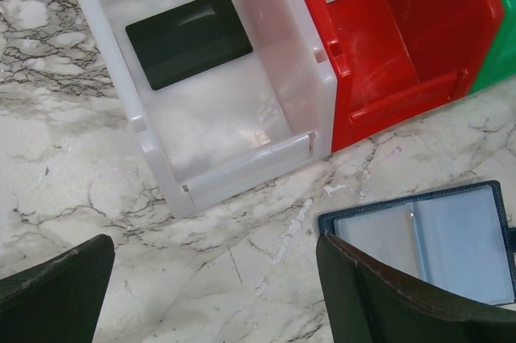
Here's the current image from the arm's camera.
How far must the arm move sideways so the gripper is aligned with the white bin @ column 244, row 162? Give it in millimetres.
Answer:
15 mm to the right, roughly.
Align with the black card: left or right?
Answer:
The black card? left.
remaining end effector advance to the black card? Give it in millimetres.
Answer:
183 mm more.
distance from camera to the white bin? Give it in millimetres.
Answer:
Its depth is about 228 mm.
